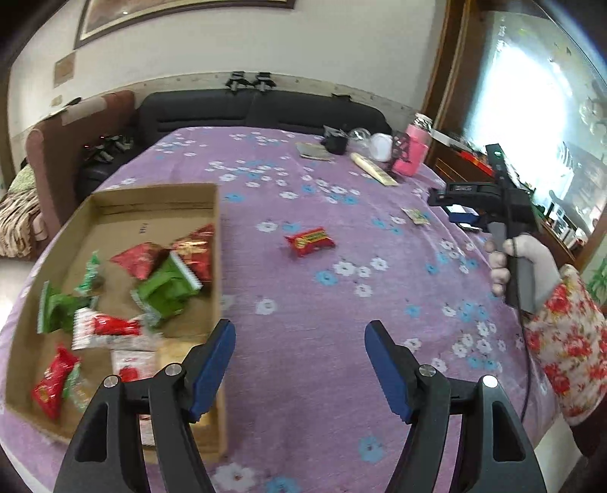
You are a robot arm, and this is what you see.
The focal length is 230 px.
Input: Say the depth of the point at 208,305.
[A] 44.2 cm
[B] 29.2 cm
[C] 19.3 cm
Output: C
Input: In terms of distance from the camera, does the point at 417,237 exceed the point at 166,113?
[A] No
[B] Yes
Output: A
Input: Could you estimate how far the point at 293,103 is from the camera?
[A] 58.7 cm
[B] 272.7 cm
[C] 126.5 cm
[D] 588.0 cm
Output: C
Input: Distance of the point at 338,82 from the lens?
[A] 133.1 cm
[B] 506.9 cm
[C] 259.8 cm
Output: A
Input: Work out how far the point at 434,110 is from the camera's viewpoint.
[A] 68.6 cm
[B] 124.1 cm
Output: B
